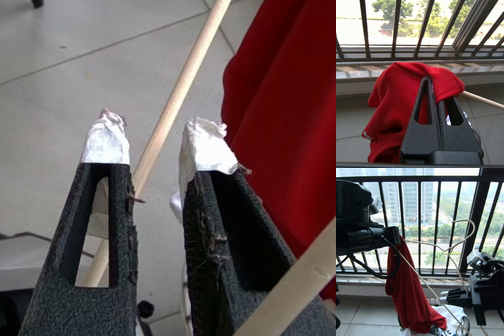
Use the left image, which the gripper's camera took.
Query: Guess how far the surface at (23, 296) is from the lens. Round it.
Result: About 66 cm from the camera.
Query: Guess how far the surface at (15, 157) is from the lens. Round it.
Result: About 106 cm from the camera.
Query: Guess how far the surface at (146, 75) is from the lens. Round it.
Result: About 112 cm from the camera.
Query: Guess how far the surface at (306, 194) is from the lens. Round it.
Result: About 40 cm from the camera.
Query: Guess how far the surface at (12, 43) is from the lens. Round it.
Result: About 120 cm from the camera.
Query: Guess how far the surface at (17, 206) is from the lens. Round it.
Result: About 101 cm from the camera.
